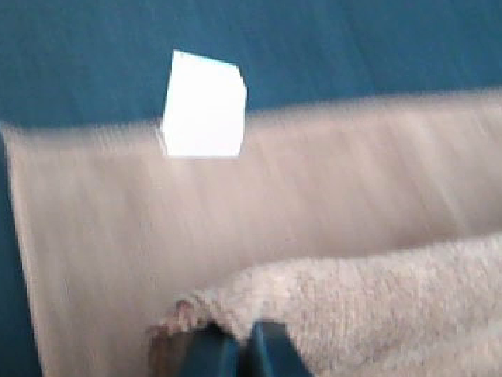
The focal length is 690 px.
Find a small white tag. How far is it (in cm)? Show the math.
Location: (207, 92)
Endpoints: (164, 102), (244, 113)
Apparent span = √((244 - 164)² + (113 - 102)²) = 81 px
Physical span ≈ 3.1 cm
Depth = focal length · physical span / apparent span = 690 · 3.1 / 81 = 26.4 cm
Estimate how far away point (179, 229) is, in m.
0.24
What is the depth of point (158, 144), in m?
0.25
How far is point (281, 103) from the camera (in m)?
0.27
